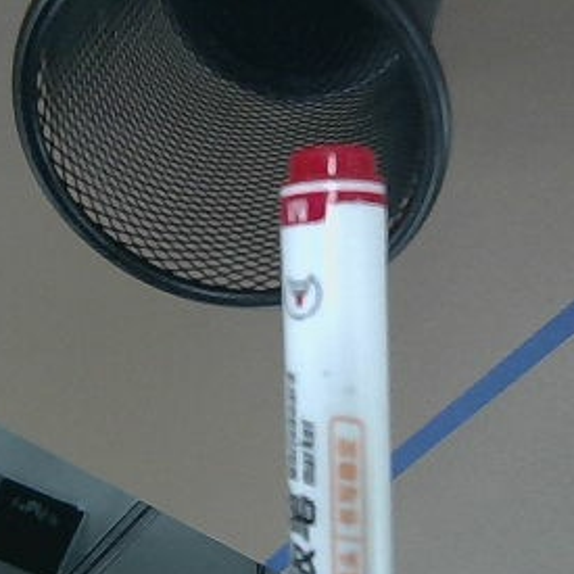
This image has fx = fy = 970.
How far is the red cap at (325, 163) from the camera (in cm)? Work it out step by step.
Physical size ~ 1.1 cm
Opposite edges: (290, 164), (376, 162)
Size in the image = sqrt((376 - 290)**2 + (164 - 162)**2) = 86 px
Depth = focal length * physical size / size in the image = 970 * 1.1 / 86 = 12.4 cm
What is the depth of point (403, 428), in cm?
38.6
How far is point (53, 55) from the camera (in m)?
0.205
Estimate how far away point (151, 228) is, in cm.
23.5
